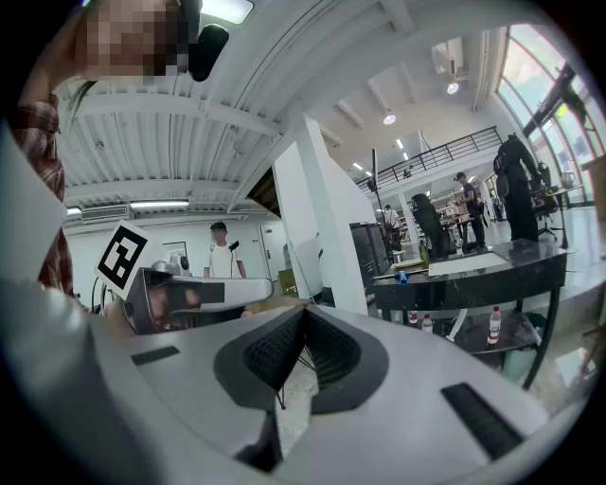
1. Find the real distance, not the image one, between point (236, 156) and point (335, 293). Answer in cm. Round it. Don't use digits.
Two hundred fifty-four centimetres
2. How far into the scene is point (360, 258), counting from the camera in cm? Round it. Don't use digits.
One hundred sixty-seven centimetres
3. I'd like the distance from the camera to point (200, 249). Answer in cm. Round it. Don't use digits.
Three hundred fifty-six centimetres
